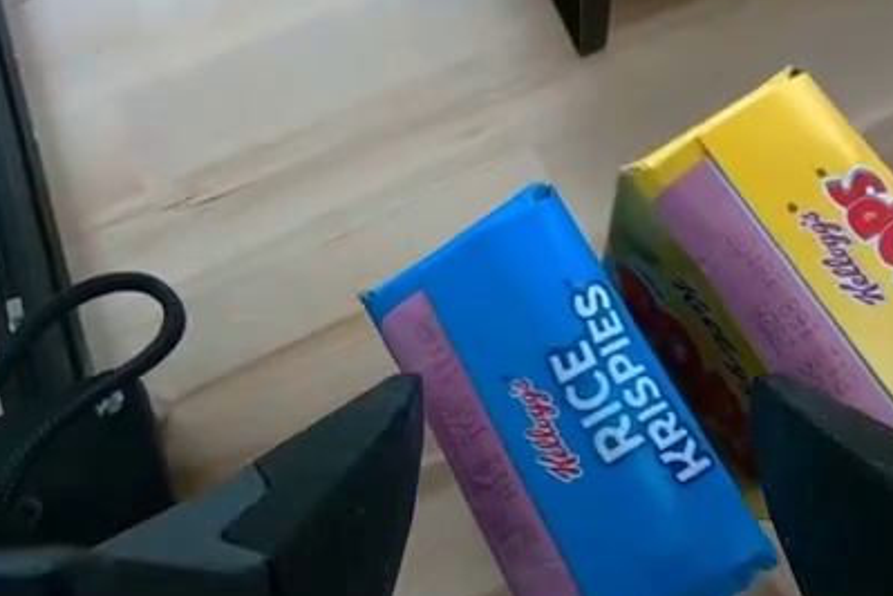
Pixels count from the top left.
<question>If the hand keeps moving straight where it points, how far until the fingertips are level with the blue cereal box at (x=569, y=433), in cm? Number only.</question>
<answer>0.9</answer>
